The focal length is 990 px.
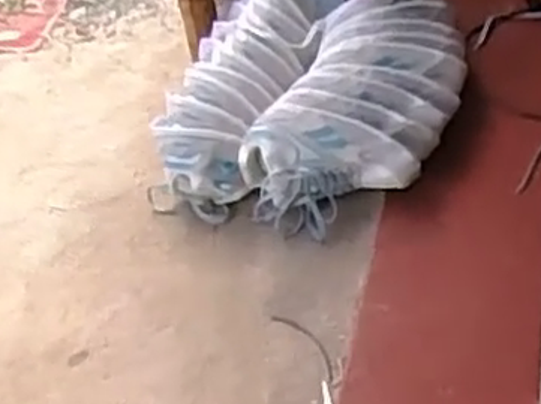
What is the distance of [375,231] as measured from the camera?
127.4cm

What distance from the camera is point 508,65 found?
145.8cm

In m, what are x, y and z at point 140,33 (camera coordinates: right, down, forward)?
(-0.230, -0.296, 1.803)

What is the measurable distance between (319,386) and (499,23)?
0.713m

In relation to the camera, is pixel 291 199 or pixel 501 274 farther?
pixel 291 199

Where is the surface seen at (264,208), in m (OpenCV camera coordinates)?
(-0.008, 0.010, 1.320)

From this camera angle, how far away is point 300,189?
1273mm

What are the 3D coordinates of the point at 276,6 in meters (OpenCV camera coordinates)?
(0.009, -0.276, 1.440)

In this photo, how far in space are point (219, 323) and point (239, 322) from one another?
2.5 centimetres

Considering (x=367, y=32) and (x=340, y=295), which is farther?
(x=367, y=32)

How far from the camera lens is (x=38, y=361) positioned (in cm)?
123.4

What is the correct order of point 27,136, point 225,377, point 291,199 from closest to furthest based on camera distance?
point 225,377, point 291,199, point 27,136

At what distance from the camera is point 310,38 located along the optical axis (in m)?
1.438

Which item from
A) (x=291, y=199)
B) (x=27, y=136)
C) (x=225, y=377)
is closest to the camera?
(x=225, y=377)

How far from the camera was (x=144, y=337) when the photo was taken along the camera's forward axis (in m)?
1.237

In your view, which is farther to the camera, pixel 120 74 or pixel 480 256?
pixel 120 74

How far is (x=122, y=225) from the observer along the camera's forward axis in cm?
139.5

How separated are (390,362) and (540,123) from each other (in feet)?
1.516

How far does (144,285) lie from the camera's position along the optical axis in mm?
1310

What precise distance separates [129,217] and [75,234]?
7.8 cm

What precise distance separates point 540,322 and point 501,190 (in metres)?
0.210

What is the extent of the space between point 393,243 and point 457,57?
0.301 meters

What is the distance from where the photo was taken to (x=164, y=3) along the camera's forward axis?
1874 mm
